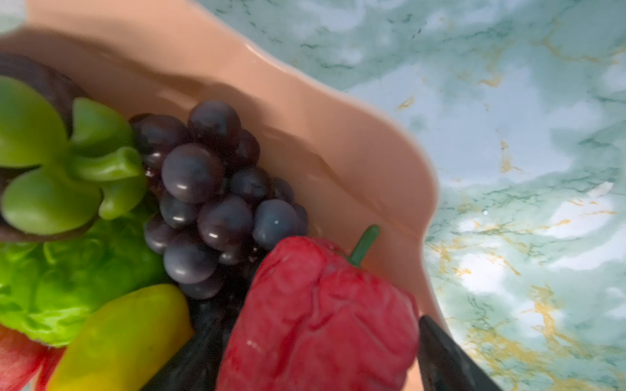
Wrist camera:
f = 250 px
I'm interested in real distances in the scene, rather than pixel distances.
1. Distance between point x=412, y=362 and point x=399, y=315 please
0.5 in.
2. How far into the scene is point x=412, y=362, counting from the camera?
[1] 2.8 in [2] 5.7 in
1
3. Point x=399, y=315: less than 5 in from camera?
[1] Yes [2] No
1
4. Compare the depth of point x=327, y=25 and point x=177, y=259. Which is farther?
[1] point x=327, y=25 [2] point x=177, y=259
1
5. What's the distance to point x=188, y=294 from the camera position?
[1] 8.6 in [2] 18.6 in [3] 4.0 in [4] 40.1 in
3
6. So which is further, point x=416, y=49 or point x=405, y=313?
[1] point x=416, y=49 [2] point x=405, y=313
1
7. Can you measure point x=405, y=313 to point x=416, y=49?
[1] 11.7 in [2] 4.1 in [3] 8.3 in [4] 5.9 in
2
